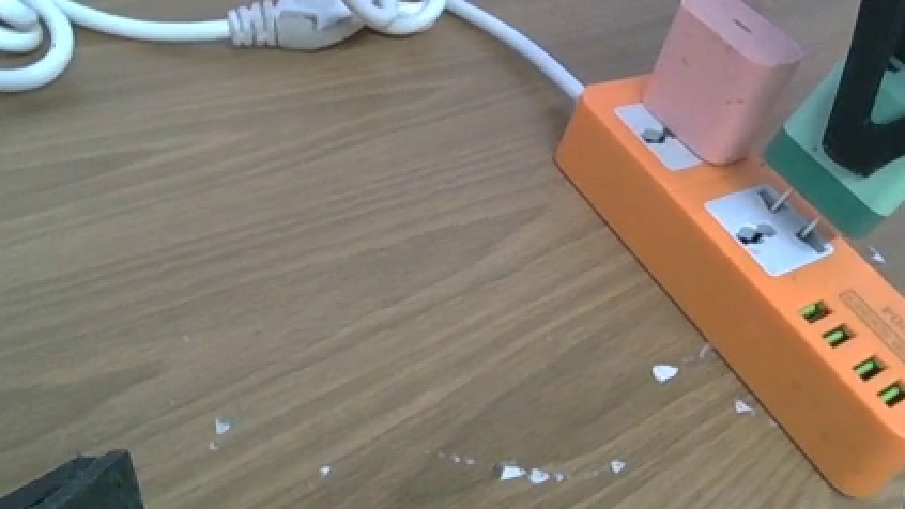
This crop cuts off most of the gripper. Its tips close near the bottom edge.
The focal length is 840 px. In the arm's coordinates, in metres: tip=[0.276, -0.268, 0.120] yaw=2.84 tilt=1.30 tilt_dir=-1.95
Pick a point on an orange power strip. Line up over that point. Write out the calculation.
Orange power strip: at (854, 373)
Spot straight below the gripper: below the picture
Error right in the picture ~ 0.116 m
Error up in the picture ~ 0.096 m
Picture right, in the arm's axes = (cos(yaw), sin(yaw)) = (cos(2.84), sin(2.84)) = (-0.955, 0.297)
Picture up, in the arm's axes = (-sin(yaw), cos(yaw)) = (-0.297, -0.955)
Move = error right * picture right + error up * picture up = 0.116 * (-0.955, 0.297) + 0.096 * (-0.297, -0.955) = (-0.139, -0.057) m
New position = tip + move = (0.276, -0.268) + (-0.139, -0.057) = (0.137, -0.325) m
Length of the move = sqrt((-0.139)**2 + (-0.057)**2) = 0.150 m
Lined up to begin with (within 0.02 m)? 0.150 >= 0.02, so no
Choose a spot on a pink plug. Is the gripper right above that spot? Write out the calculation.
Pink plug: at (726, 63)
Spot straight below the gripper: below the picture
Error right in the picture ~ 0.077 m
Error up in the picture ~ 0.181 m
Picture right, in the arm's axes = (cos(yaw), sin(yaw)) = (cos(2.84), sin(2.84)) = (-0.955, 0.297)
Picture up, in the arm's axes = (-sin(yaw), cos(yaw)) = (-0.297, -0.955)
Move = error right * picture right + error up * picture up = 0.077 * (-0.955, 0.297) + 0.181 * (-0.297, -0.955) = (-0.127, -0.150) m
New position = tip + move = (0.276, -0.268) + (-0.127, -0.150) = (0.149, -0.418) m
Length of the move = sqrt((-0.127)**2 + (-0.150)**2) = 0.197 m
Lined up (within 0.02 m)? 0.197 >= 0.02, so no
